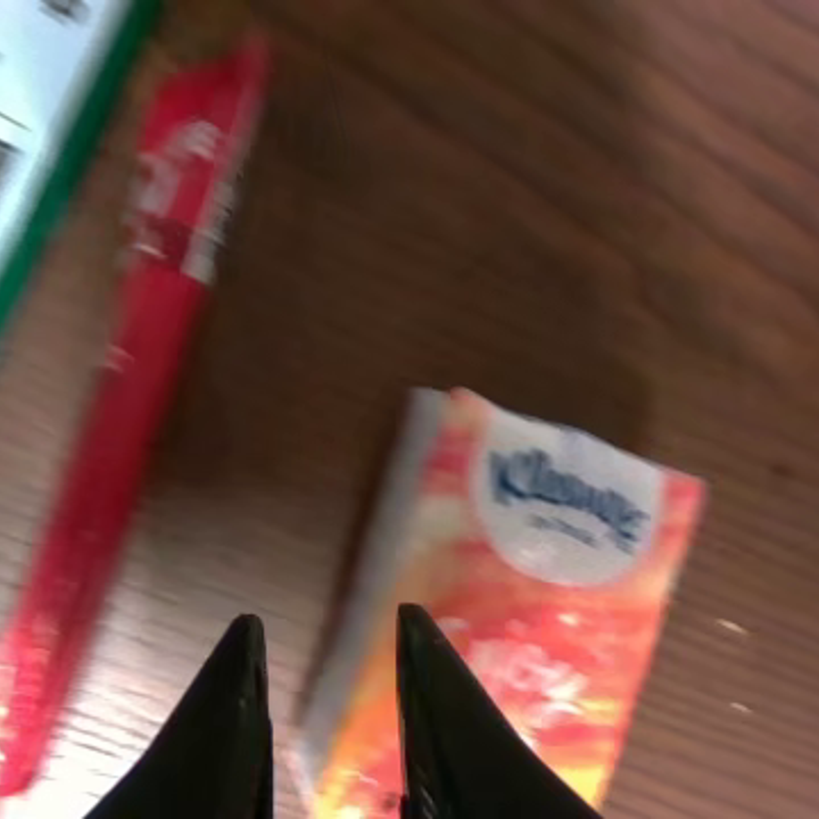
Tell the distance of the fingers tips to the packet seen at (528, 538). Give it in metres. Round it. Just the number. 0.04
